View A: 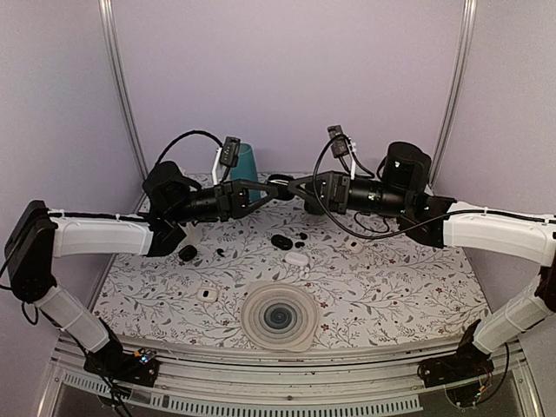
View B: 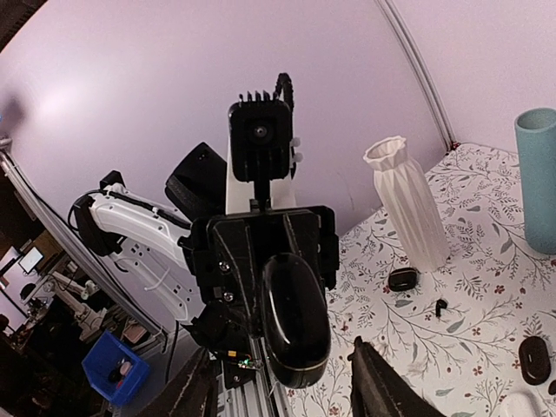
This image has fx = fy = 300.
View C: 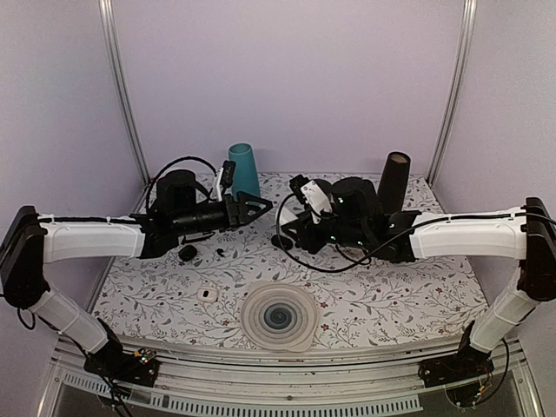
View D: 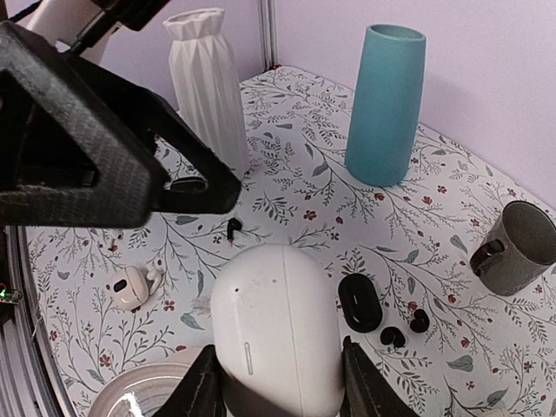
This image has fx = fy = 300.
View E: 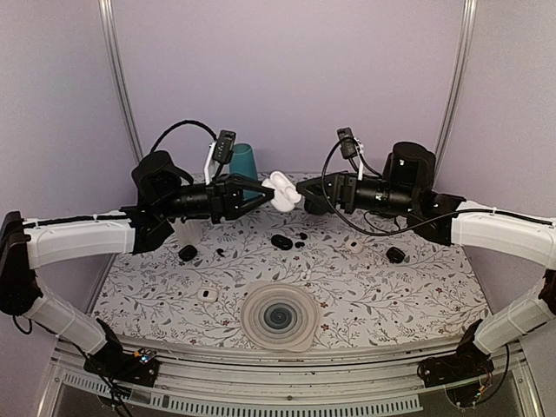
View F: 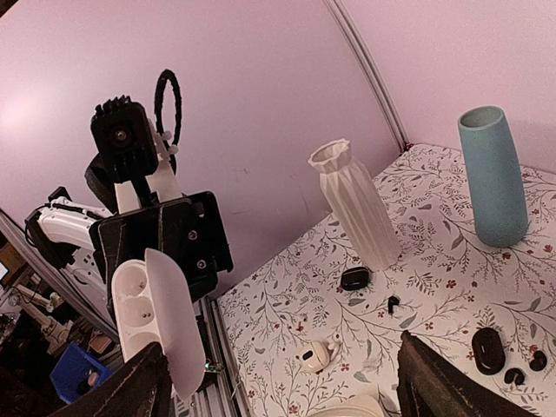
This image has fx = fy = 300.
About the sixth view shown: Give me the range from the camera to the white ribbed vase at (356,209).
44.8 centimetres
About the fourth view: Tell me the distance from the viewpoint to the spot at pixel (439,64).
42.6 centimetres
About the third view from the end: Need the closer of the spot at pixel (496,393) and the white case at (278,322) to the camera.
the white case at (278,322)
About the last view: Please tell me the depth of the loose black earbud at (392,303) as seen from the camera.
43.9 centimetres
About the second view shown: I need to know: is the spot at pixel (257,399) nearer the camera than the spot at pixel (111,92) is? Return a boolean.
true
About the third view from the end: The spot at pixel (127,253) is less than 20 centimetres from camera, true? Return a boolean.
false
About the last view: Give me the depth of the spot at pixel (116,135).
16.0 centimetres
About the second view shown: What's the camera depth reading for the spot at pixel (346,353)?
44.5 centimetres
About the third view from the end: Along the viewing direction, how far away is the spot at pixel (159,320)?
29.8 centimetres
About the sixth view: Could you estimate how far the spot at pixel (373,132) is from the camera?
81.5 centimetres
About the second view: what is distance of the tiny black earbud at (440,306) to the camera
40.1 centimetres
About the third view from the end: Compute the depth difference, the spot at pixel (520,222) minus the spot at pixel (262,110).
-28.4 centimetres
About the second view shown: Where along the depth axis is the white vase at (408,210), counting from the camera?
41.5 centimetres
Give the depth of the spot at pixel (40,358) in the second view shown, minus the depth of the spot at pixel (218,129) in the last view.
155.8 centimetres
